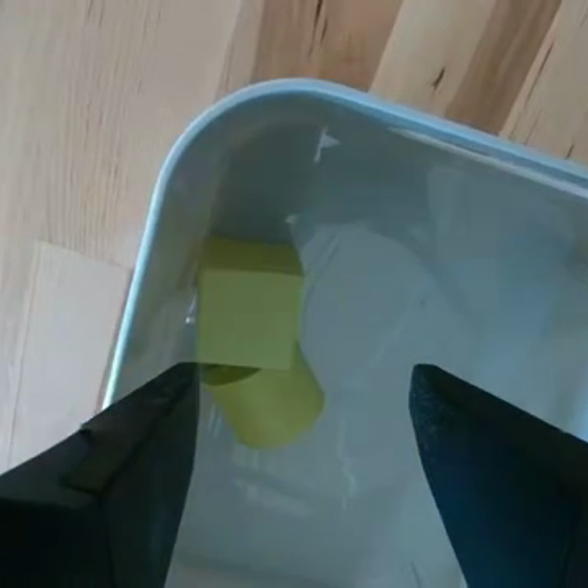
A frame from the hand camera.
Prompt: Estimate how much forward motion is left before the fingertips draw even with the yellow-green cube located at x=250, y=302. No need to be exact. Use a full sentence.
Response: The remaining forward travel before the fingers are even with the yellow-green cube located at x=250, y=302 is 42 mm.

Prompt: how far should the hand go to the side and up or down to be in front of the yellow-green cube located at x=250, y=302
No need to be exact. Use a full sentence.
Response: To aim the arm at the yellow-green cube located at x=250, y=302, jog it 15 mm to the left and 4 mm up.

